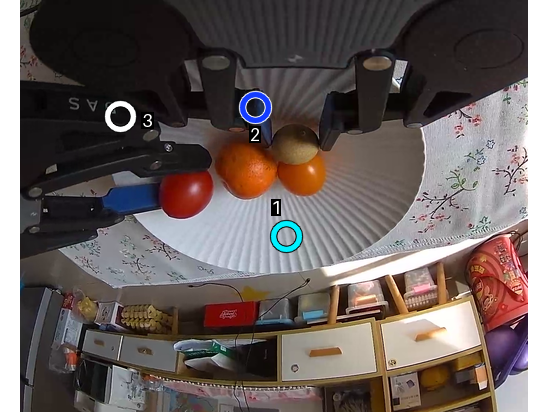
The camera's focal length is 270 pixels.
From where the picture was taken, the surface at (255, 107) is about 10cm away.
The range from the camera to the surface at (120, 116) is 8cm.
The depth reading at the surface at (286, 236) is 23cm.
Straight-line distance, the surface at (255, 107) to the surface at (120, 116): 5cm.
